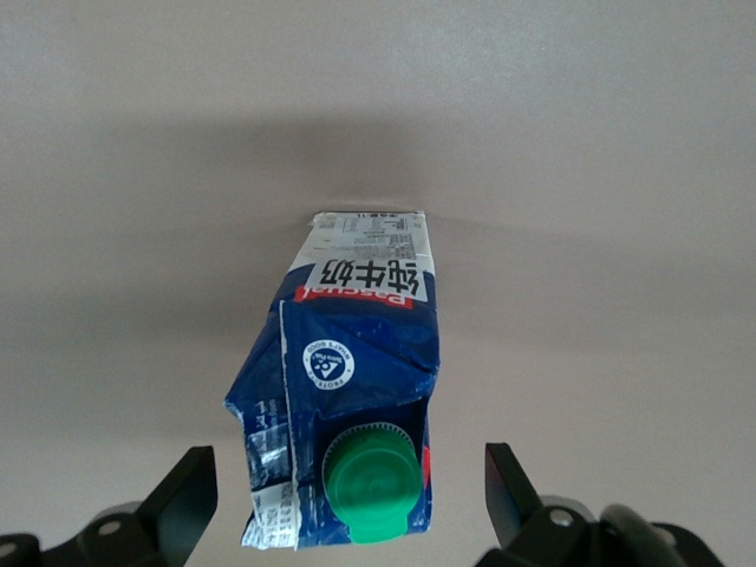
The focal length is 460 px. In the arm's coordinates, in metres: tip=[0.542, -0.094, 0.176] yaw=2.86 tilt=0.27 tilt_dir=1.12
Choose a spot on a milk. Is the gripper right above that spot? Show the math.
Milk: pixel (349, 402)
Where the gripper would land: (350, 451)
Error right in the picture ≈ 0.002 m
Error up in the picture ≈ 0.030 m
Picture right, in the arm's axes = (cos(yaw), sin(yaw)) = (cos(2.86), sin(2.86)) = (-0.961, 0.278)
Picture up, in the arm's axes = (-sin(yaw), cos(yaw)) = (-0.278, -0.961)
Move = error right · picture right + error up · picture up = 0.002 · (-0.961, 0.278) + 0.030 · (-0.278, -0.961) = (-0.010, -0.028) m
New position = tip + move = (0.542, -0.094) + (-0.010, -0.028) = (0.532, -0.122) m
Length of the move = √((-0.010)² + (-0.028)²) = 0.030 m
Lined up (within 0.02 m)? 0.030 ≥ 0.02, so no
